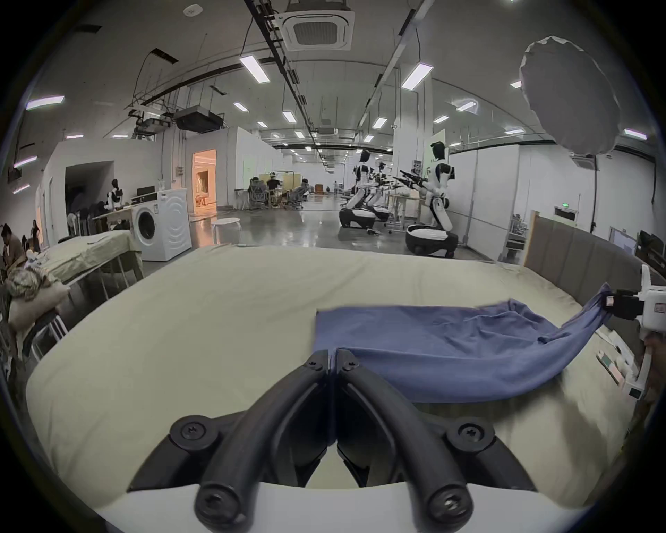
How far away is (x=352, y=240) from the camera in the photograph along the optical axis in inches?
123.52

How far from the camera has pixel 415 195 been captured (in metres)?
3.501

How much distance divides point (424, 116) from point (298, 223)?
16.870 ft

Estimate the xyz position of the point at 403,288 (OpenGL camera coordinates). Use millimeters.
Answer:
(215, -66, -578)

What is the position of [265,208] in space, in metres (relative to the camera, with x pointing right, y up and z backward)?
(-2.384, 2.082, -6.545)

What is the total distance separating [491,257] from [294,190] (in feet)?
19.853

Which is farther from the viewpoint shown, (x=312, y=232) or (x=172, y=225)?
(x=312, y=232)

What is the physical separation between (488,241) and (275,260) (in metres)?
3.145

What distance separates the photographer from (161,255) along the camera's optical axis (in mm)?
1764

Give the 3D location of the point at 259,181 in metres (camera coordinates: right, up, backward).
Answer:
(-2.447, 2.855, -5.856)

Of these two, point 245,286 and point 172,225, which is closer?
point 245,286

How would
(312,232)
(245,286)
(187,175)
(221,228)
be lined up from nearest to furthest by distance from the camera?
1. (245,286)
2. (221,228)
3. (312,232)
4. (187,175)

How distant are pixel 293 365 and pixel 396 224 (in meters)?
4.557

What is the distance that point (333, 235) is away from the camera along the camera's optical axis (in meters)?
3.432

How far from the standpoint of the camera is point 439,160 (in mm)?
2081

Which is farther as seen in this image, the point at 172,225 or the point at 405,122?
the point at 405,122

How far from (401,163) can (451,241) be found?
410.0cm

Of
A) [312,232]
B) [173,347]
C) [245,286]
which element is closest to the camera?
[173,347]

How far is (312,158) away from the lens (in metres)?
7.219

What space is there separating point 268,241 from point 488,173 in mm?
3747

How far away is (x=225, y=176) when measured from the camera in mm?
5900

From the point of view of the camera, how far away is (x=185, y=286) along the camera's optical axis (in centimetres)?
50.6

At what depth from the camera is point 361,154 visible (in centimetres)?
347.5
